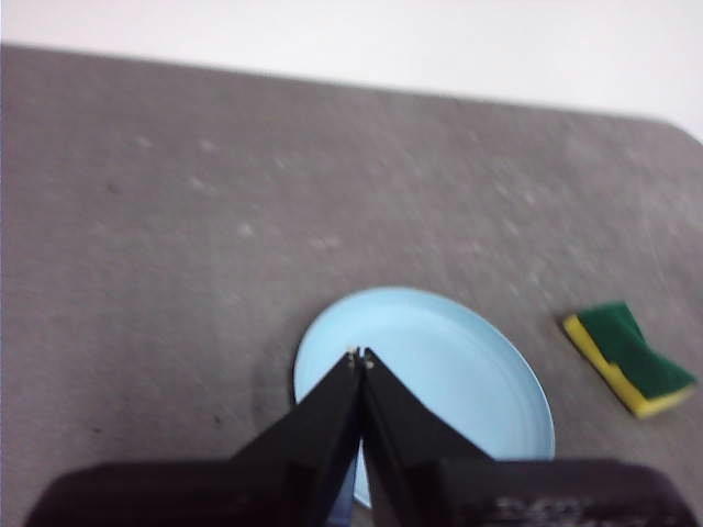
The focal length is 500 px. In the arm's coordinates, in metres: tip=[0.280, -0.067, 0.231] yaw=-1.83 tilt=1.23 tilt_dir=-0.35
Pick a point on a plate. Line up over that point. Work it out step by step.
Plate: at (449, 380)
Going straight down, the gripper lands: below the image
Gap right in the image ≈ 0.132 m
Gap up in the image ≈ 0.166 m
Image right, in the arm's axes = (cos(yaw), sin(yaw)) = (cos(-1.83), sin(-1.83)) = (-0.256, -0.967)
Image up, in the arm's axes = (-sin(yaw), cos(yaw)) = (0.967, -0.256)
Move = gap right × image right + gap up × image up = 0.132 × (-0.256, -0.967) + 0.166 × (0.967, -0.256) = (0.127, -0.170) m
New position = tip + move = (0.280, -0.067) + (0.127, -0.170) = (0.407, -0.237) m
Length of the move = √(0.127² + (-0.170)²) = 0.212 m
Already lined up (within 0.02 m)? 0.212 ≥ 0.02, so no
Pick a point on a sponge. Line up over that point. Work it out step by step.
Sponge: at (631, 356)
Going straight down, the gripper lands: below the image
Gap right in the image ≈ 0.293 m
Gap up in the image ≈ 0.198 m
Image right, in the arm's axes = (cos(yaw), sin(yaw)) = (cos(-1.83), sin(-1.83)) = (-0.256, -0.967)
Image up, in the arm's axes = (-sin(yaw), cos(yaw)) = (0.967, -0.256)
Move = gap right × image right + gap up × image up = 0.293 × (-0.256, -0.967) + 0.198 × (0.967, -0.256) = (0.116, -0.334) m
New position = tip + move = (0.280, -0.067) + (0.116, -0.334) = (0.396, -0.401) m
Length of the move = √(0.116² + (-0.334)²) = 0.354 m
Already lined up (within 0.02 m)? 0.354 ≥ 0.02, so no
